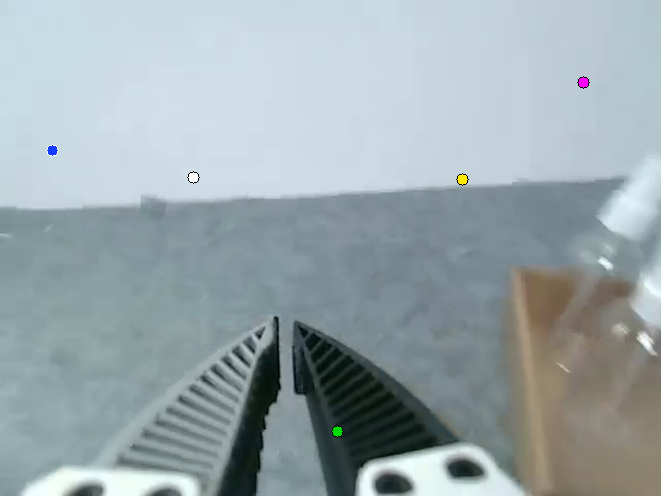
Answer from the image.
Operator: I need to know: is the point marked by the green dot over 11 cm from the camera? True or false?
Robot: false
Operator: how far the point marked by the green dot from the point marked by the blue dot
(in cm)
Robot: Roughly 56.9 cm.
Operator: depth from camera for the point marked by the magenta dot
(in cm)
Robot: The depth is 45.2 cm.
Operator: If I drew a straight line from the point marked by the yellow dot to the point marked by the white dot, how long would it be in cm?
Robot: roughly 31.4 cm
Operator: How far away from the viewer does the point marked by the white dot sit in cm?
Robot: The point marked by the white dot sits about 54.9 cm away.
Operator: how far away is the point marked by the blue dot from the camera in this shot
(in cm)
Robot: About 53.5 cm.
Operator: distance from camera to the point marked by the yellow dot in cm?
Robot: Roughly 54.3 cm from the viewpoint.
